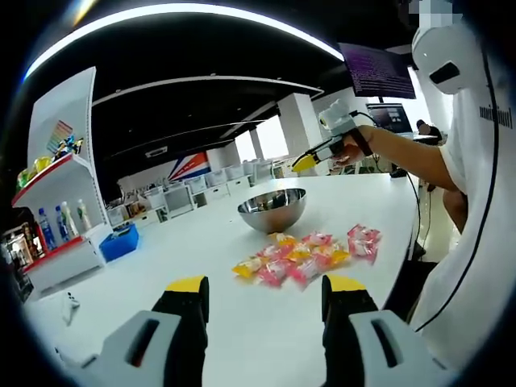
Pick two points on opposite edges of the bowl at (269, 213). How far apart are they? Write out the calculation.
Real size ≈ 15.9 cm
Opposite edges: (244, 219), (305, 205)
Size in pixels = √((305 − 244)² + (219 − 205)²) = 63 px
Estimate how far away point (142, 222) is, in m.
1.876
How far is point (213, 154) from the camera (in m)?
5.965
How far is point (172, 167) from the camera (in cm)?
571.7
